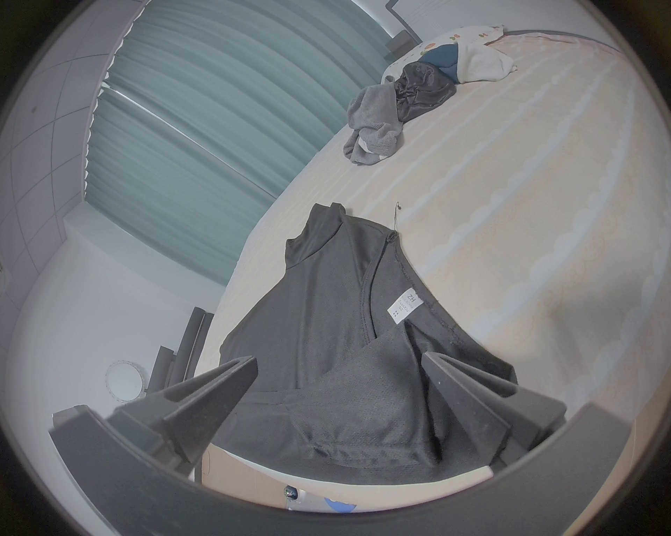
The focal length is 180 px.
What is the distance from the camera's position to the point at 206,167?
51.98 inches

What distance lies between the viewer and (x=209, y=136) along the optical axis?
1129 mm

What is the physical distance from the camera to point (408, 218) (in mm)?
209

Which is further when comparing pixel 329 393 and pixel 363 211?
pixel 363 211

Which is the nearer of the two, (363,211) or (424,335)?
(424,335)

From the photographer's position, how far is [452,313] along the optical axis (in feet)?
0.414

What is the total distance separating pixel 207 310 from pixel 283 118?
7.813 feet

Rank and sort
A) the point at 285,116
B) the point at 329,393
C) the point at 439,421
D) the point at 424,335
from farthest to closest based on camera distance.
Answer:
1. the point at 285,116
2. the point at 329,393
3. the point at 424,335
4. the point at 439,421

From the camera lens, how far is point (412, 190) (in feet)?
0.742

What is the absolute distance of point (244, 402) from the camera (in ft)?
0.851

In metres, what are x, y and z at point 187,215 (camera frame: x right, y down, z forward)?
(-1.634, -0.579, 1.618)

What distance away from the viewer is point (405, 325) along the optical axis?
0.146m

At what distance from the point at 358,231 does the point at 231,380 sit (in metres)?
0.234

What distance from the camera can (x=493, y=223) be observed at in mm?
126

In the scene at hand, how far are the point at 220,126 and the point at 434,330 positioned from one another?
6.107ft

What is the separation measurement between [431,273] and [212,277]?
2904 millimetres

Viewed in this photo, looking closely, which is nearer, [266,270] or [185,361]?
[266,270]

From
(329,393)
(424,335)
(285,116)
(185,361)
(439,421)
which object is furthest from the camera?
(185,361)

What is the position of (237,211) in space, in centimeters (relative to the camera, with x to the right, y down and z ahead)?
(-99.8, -58.0, 168.0)

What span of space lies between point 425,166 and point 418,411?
291 millimetres

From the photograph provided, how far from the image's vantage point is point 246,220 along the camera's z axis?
1.760 m

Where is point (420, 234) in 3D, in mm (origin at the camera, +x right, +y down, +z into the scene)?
(94, -37, 186)

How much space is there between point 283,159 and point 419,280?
5.315 ft
